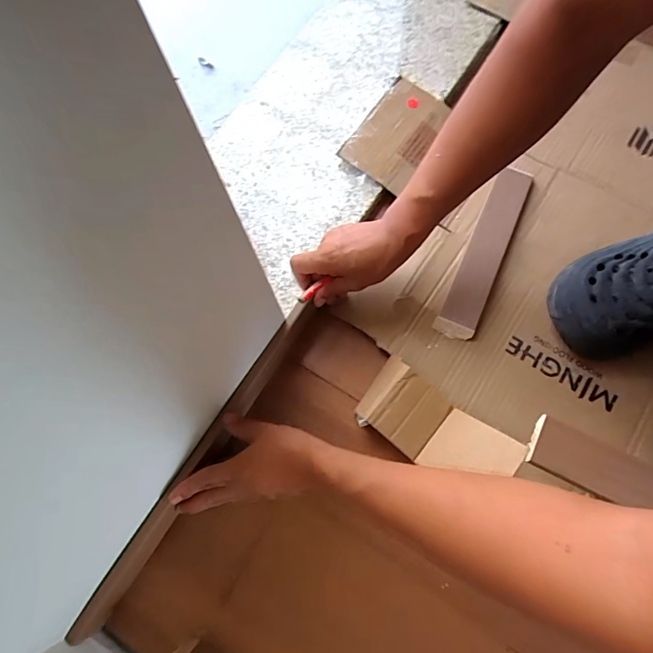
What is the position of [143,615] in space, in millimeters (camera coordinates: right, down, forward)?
(-199, 313, 459)

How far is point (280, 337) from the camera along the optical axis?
50.0 cm

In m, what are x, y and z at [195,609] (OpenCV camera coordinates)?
(-0.143, 0.309, 0.462)

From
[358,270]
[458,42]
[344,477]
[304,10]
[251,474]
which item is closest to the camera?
[344,477]

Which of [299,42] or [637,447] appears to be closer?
[637,447]

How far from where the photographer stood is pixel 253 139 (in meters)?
0.661

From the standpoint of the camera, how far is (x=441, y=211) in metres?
0.452

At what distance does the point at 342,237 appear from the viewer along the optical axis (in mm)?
486

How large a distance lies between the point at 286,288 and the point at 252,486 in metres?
0.247

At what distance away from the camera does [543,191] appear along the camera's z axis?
23.06 inches

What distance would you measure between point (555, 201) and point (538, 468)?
0.372 m

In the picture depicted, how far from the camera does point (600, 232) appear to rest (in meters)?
0.570

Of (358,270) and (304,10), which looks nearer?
(358,270)

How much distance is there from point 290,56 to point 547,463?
699 millimetres

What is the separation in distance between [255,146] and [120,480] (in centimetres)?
50.5

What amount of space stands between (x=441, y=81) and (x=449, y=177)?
1.001 ft

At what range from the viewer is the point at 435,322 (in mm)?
531

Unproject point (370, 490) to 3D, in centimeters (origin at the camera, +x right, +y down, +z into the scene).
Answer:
(3.6, 13.4, 34.4)

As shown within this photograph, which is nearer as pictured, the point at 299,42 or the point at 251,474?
the point at 251,474

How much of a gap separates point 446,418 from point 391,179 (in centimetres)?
32.9

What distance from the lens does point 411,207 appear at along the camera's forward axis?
44.4cm

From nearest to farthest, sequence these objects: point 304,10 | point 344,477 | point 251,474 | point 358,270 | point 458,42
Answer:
point 344,477 → point 251,474 → point 358,270 → point 458,42 → point 304,10

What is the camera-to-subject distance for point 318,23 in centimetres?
70.8
